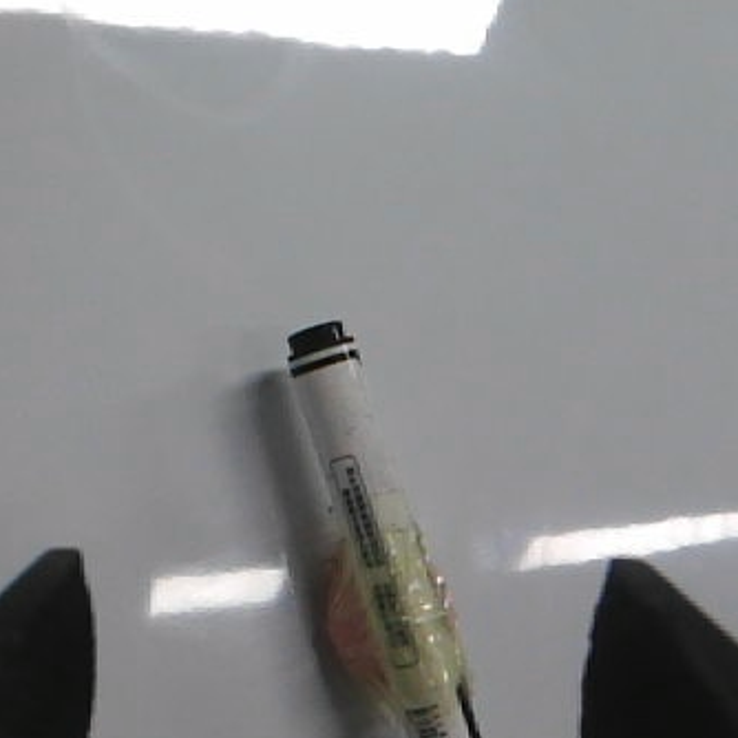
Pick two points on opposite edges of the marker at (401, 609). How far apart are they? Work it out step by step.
Physical size ≈ 1.7 cm
Edges: (369, 620), (443, 597)
Size in the image = √((443 − 369)² + (620 − 597)²) = 77 px
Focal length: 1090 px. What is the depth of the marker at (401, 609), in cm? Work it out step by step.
Distance from the camera = focal length × physical size / size in the image = 1090 × 1.7 / 77 = 24.1 cm
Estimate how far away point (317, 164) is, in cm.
26.8
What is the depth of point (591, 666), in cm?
11.4
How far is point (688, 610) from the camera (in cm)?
10.0
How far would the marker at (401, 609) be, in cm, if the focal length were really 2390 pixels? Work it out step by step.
Distance from the camera = focal length × physical size / size in the image = 2390 × 1.7 / 77 = 52.8 cm
